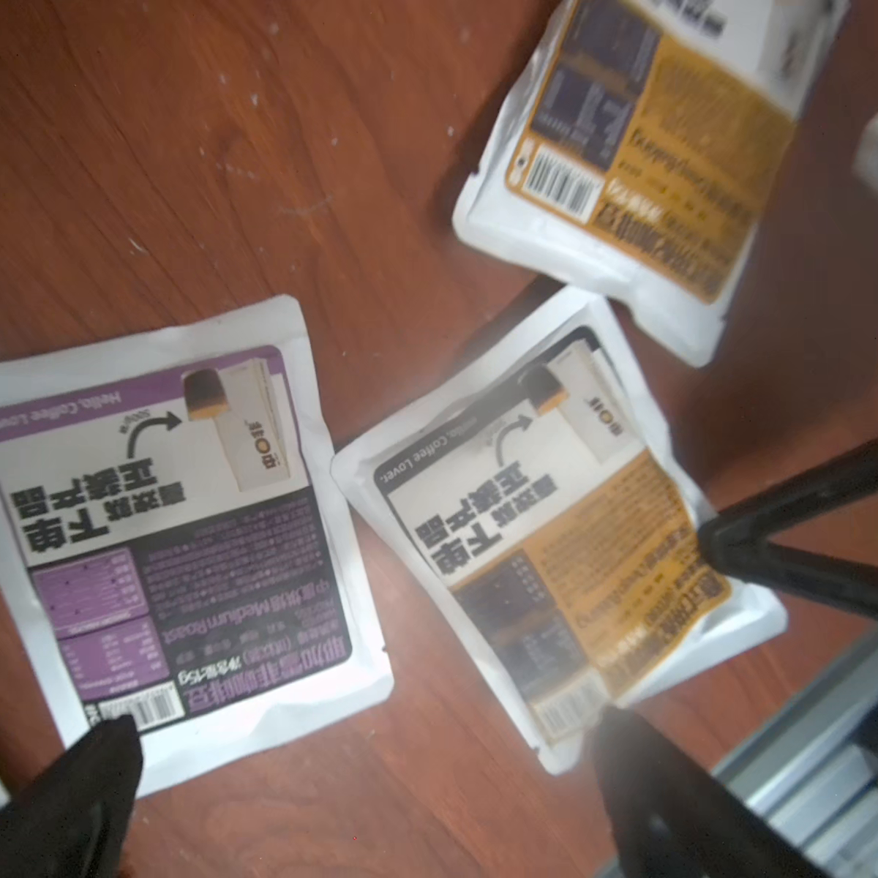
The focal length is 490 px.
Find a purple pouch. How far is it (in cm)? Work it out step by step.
Pixel: (168, 532)
Opposite edges: (106, 342), (213, 767)
Apparent size = √((213 − 106)² + (767 − 342)²) = 438 px
Actual size ≈ 12.8 cm
Depth = focal length × actual size / apparent size = 490 × 12.8 / 438 = 14.3 cm
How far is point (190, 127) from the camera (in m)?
0.131
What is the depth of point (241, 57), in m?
0.130
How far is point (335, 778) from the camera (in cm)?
17.4
